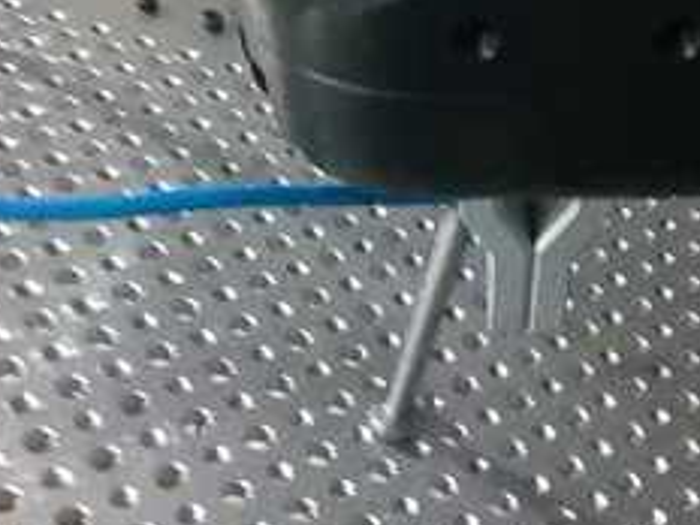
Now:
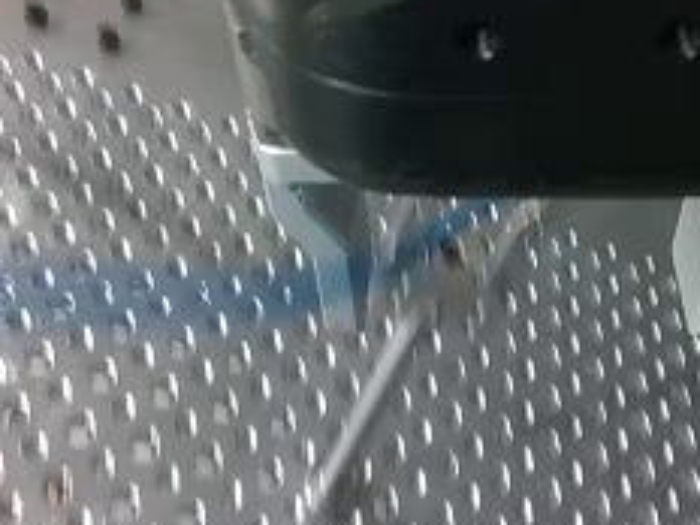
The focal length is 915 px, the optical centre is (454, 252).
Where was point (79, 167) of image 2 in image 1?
[178, 131]
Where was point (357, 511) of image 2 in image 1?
[424, 440]
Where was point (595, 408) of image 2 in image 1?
[686, 356]
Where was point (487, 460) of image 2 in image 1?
[563, 400]
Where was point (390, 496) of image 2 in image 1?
[459, 428]
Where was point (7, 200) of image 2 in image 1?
[108, 161]
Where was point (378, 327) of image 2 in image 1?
[454, 274]
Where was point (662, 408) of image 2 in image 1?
out of view
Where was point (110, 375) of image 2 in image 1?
[192, 310]
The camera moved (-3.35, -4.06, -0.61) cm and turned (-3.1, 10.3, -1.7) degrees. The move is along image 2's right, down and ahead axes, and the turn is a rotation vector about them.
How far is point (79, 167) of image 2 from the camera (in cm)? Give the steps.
Match in image 1: (178, 131)
Lens distortion: small
Corrected for the turn = (178, 131) rotated by (3.1, -10.3, 1.7) degrees = (-13, 58)
Disparity in y = 58 - 167 = -109 px
Pixels from centre = 58 - 252 = -194 px
Depth = (focal length · move down - pixels from centre · move ahead) / disparity = (915 · (-4.06) - (-194) · (-0.61)) / (-109) = (-3714.9 - 118.34) / (-109) = -3833.24 / (-109) = 35.2 cm
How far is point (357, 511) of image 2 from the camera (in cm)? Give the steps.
Match in image 1: (424, 440)
Lens distortion: small
Corrected for the turn = (424, 440) rotated by (3.1, -10.3, 1.7) degrees = (253, 389)
Disparity in y = 389 - 511 = -122 px
Pixels from centre = 389 - 252 = 137 px
Depth = (focal length · move down - pixels from centre · move ahead) / disparity = (915 · (-4.06) - 137 · (-0.61)) / (-122) = (-3714.9 - (-83.57)) / (-122) = -3631.33 / (-122) = 29.8 cm
